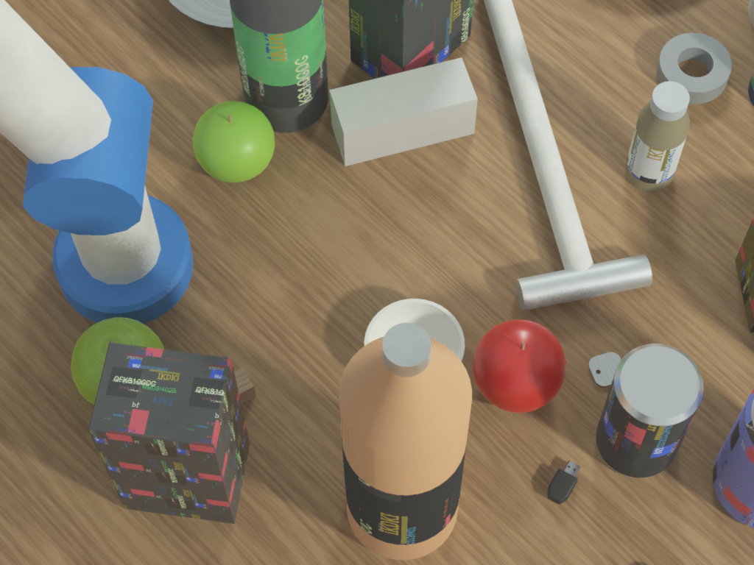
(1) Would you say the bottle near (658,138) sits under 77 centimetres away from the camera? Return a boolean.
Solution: False
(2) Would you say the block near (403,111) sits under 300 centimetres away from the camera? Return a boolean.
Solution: True
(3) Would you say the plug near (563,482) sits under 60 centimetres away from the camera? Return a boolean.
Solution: False
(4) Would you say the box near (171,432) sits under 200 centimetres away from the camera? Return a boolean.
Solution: True
